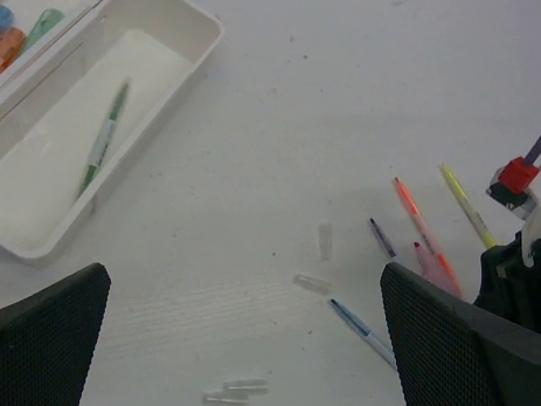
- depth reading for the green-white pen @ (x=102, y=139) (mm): 394
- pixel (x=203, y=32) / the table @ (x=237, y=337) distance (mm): 282
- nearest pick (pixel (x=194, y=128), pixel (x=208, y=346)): pixel (x=208, y=346)
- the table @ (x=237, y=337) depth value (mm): 372
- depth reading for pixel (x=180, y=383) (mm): 343
